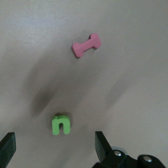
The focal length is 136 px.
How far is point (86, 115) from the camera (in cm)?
18.4
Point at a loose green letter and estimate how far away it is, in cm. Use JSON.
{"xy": [66, 122], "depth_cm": 17.5}
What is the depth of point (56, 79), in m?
0.167
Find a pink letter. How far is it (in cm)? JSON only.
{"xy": [86, 45], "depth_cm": 15.5}
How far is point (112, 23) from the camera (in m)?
0.160
